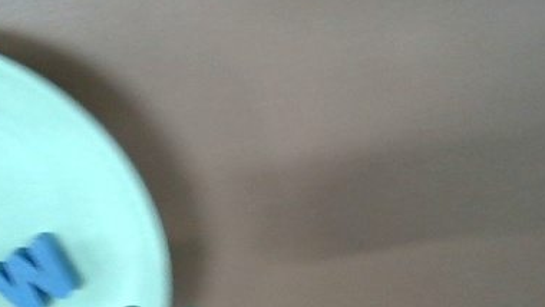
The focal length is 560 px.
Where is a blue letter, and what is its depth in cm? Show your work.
Pixel: (32, 273)
Edge pixels: (15, 251), (49, 303)
Span in pixels = sqrt((49 - 15)^2 + (303 - 251)^2) = 62 px
Actual span: about 3.0 cm
Distance from the camera = focal length * actual span / span in pixels = 560 * 3.0 / 62 = 27.1 cm
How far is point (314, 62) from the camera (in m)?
0.218
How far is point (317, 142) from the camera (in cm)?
22.9
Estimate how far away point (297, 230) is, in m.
0.244
